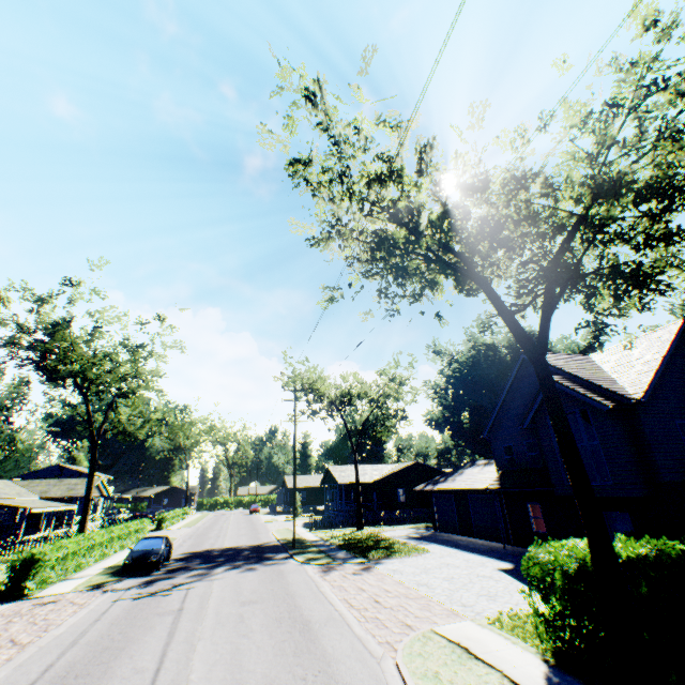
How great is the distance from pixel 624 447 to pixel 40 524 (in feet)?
190

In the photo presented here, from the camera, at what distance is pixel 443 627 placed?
31.9 feet

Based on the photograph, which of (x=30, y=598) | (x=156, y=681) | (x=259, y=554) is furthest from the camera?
(x=259, y=554)

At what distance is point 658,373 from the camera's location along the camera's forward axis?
1619cm

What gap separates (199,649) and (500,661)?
7.72 meters

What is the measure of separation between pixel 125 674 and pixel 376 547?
1762cm

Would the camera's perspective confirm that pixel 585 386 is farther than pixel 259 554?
No

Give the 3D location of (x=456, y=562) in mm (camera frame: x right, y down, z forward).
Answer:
(6011, 11600, 18062)

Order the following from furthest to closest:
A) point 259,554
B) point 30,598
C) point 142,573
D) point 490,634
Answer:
point 259,554 > point 142,573 > point 30,598 > point 490,634

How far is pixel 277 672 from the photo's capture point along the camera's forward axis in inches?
312

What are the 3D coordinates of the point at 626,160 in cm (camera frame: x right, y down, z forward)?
(937, -602, 1130)

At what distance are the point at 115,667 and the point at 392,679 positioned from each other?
271 inches

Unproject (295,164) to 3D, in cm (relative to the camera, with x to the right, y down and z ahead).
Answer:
(-167, -638, 1227)

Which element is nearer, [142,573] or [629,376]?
[629,376]

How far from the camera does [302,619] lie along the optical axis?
1110 cm

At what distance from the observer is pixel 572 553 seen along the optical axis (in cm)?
848

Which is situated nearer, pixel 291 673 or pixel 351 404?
pixel 291 673

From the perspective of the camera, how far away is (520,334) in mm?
11289

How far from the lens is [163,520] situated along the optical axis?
144ft

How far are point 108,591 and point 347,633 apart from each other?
1257 centimetres

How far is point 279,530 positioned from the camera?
35812mm

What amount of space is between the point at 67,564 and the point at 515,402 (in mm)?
27831

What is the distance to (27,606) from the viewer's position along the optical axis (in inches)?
547
